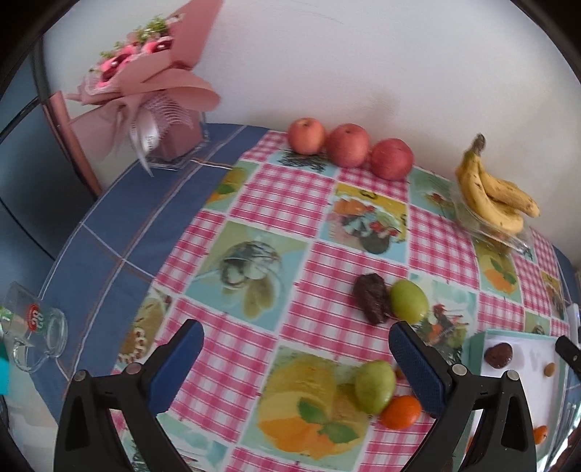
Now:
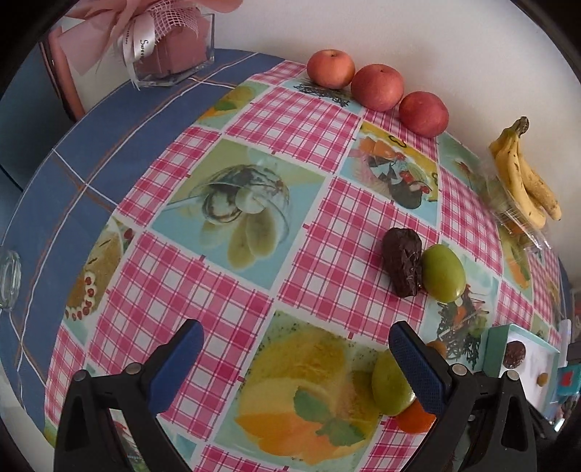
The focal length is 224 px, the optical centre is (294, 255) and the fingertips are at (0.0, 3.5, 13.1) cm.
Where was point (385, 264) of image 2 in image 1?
[359, 302]
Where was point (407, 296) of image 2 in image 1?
[378, 324]
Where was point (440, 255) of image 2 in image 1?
[400, 289]
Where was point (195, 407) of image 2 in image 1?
[226, 417]
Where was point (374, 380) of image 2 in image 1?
[357, 390]
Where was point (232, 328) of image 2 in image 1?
[250, 359]
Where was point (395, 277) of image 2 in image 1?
[367, 311]
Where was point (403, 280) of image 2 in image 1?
[371, 313]
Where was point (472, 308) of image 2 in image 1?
[449, 324]
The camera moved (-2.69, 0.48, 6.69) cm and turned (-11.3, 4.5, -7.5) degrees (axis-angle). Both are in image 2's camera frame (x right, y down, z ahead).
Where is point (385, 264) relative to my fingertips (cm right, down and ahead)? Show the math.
Match in image 1: (359, 302)
Lens distortion: small
Without the rotation = (359, 302) rotated by (11.3, -4.5, 7.5) degrees = (335, 263)
Parallax in x = 335 - 385 = -50 px
Pixels from centre = 335 - 294 = 41 px
Depth = (focal length · move right - pixels from centre · move ahead) / parallax = (224 · (-2.69) - 41 · 6.69) / (-50) = (-602.56 - 274.29) / (-50) = -876.85 / (-50) = 17.5 cm
Right of the camera ≈ 7.6 cm
Down from the camera ≈ 0.7 cm
From the fingertips = (right, down, depth) - fingertips = (7.6, 0.7, 17.5) - (0.0, 3.5, 13.1) = (7.6, -2.8, 4.4) cm
If I closed now, would that point be between the fingertips? no
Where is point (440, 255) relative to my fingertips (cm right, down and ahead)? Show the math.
Match in image 1: (400, 289)
Lens distortion: too large to triangulate
Depth ≈ 14.8 cm
Right of the camera ≈ 11.5 cm
Down from the camera ≈ 0.0 cm
From the fingertips = (right, down, depth) - fingertips = (11.5, 0.0, 14.8) - (0.0, 3.5, 13.1) = (11.5, -3.5, 1.7) cm
If I closed now, would that point be between the fingertips? no
